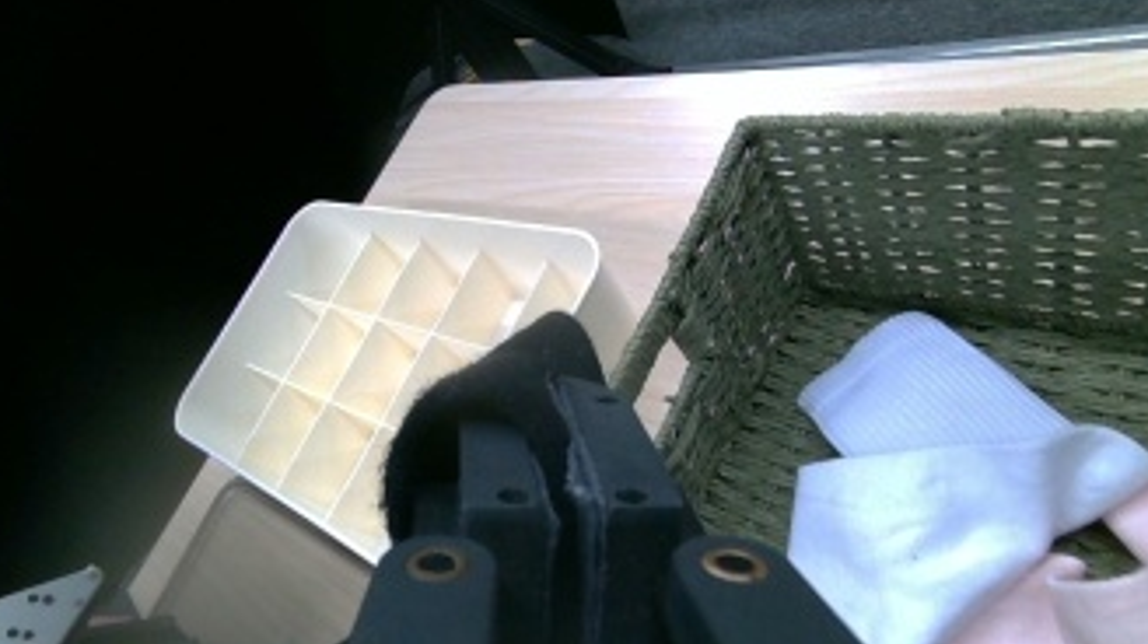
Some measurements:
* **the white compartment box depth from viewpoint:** 22 inches
